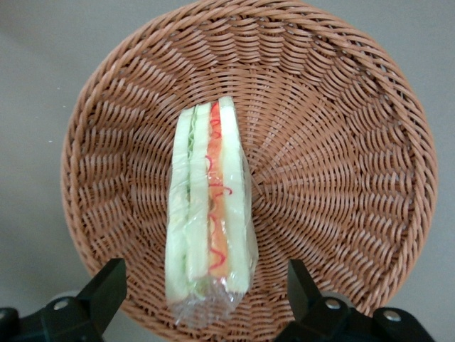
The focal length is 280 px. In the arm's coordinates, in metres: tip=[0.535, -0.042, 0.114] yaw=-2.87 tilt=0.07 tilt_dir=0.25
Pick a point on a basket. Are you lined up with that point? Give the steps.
Basket: at (341, 185)
Going straight down, the gripper lands at: (208, 263)
Offset right in the image ≈ 0.107 m
Offset up in the image ≈ 0.026 m
Image right, in the arm's axes = (cos(yaw), sin(yaw)) = (cos(-2.87), sin(-2.87)) = (-0.963, -0.268)
Image up, in the arm's axes = (-sin(yaw), cos(yaw)) = (0.268, -0.963)
Move = offset right × image right + offset up × image up = 0.107 × (-0.963, -0.268) + 0.026 × (0.268, -0.963) = (-0.096, -0.054) m
Goal = tip + move = (0.535, -0.042) + (-0.096, -0.054) = (0.439, -0.096) m
Length of the move = √((-0.096)² + (-0.054)²) = 0.110 m
Lined up (within 0.02 m)? 0.110 ≥ 0.02, so no
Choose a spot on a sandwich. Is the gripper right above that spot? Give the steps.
Sandwich: at (210, 221)
Going straight down, the gripper lands at: (208, 263)
Offset right in the image ≈ 0.000 m
Offset up in the image ≈ 0.024 m
Image right, in the arm's axes = (cos(yaw), sin(yaw)) = (cos(-2.87), sin(-2.87)) = (-0.963, -0.268)
Image up, in the arm's axes = (-sin(yaw), cos(yaw)) = (0.268, -0.963)
Move = offset right × image right + offset up × image up = 0.000 × (-0.963, -0.268) + 0.024 × (0.268, -0.963) = (0.006, -0.023) m
Goal = tip + move = (0.535, -0.042) + (0.006, -0.023) = (0.541, -0.065) m
Length of the move = √(0.006² + (-0.023)²) = 0.024 m
Lined up (within 0.02 m)? 0.024 ≥ 0.02, so no
